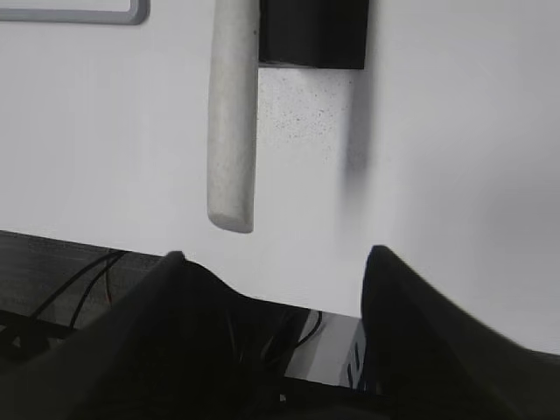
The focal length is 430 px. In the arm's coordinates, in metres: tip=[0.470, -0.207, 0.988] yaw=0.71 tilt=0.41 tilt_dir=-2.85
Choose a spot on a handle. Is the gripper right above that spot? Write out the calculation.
Handle: at (234, 72)
Spot straight below the gripper: (377, 159)
Error right in the picture ≈ -0.038 m
Error up in the picture ≈ 0.058 m
Picture right, in the arm's axes = (cos(yaw), sin(yaw)) = (cos(0.71), sin(0.71)) = (0.758, 0.652)
Picture up, in the arm's axes = (-sin(yaw), cos(yaw)) = (-0.652, 0.758)
Move = error right × picture right + error up × picture up = -0.038 × (0.758, 0.652) + 0.058 × (-0.652, 0.758) = (-0.067, 0.019) m
New position = tip + move = (0.470, -0.207) + (-0.067, 0.019) = (0.403, -0.188) m
Length of the move = √((-0.067)² + 0.019²) = 0.070 m
Lined up (within 0.02 m)? 0.070 ≥ 0.02, so no
